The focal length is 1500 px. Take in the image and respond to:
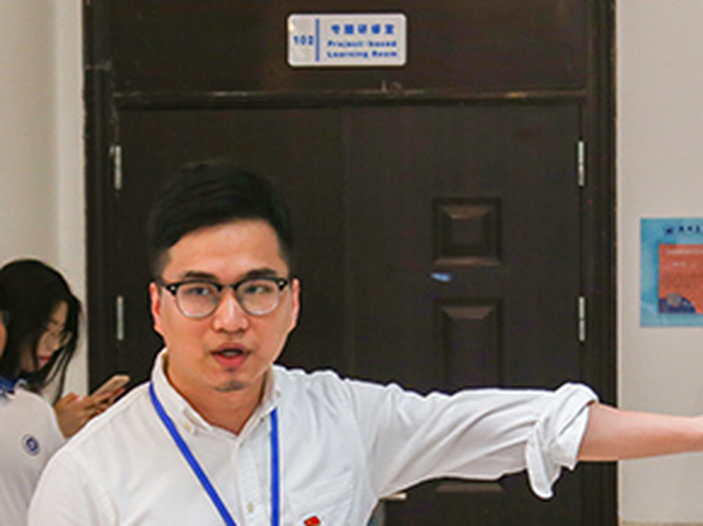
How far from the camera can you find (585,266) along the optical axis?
4.43m

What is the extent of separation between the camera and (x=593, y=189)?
4.43 m

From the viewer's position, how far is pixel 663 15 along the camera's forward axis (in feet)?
14.6

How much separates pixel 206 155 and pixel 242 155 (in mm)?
124

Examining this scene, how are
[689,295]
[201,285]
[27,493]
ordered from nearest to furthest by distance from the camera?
[201,285] < [27,493] < [689,295]

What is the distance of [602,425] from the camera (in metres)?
1.90

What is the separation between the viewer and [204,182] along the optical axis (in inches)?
71.1

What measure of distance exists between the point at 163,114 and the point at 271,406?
2.89 m

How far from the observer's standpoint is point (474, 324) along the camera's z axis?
14.7 feet

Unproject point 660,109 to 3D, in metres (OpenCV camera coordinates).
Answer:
(0.91, -0.45, 4.43)

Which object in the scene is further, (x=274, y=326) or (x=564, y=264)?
(x=564, y=264)

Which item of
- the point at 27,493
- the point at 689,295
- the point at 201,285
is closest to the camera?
the point at 201,285

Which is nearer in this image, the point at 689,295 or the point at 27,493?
the point at 27,493

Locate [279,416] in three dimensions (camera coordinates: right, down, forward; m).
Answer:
(-0.09, 0.19, 1.86)

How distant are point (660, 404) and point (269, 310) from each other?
2.81m

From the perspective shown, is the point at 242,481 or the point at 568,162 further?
the point at 568,162

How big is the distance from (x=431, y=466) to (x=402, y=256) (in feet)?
8.39

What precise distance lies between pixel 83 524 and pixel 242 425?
0.78 feet

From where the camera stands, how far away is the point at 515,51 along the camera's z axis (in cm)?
448

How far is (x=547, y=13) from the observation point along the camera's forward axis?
447cm

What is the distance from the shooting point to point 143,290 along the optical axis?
4.65 meters

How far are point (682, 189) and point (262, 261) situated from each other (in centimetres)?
286

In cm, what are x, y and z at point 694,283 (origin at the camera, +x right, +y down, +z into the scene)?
(100, 6, 436)
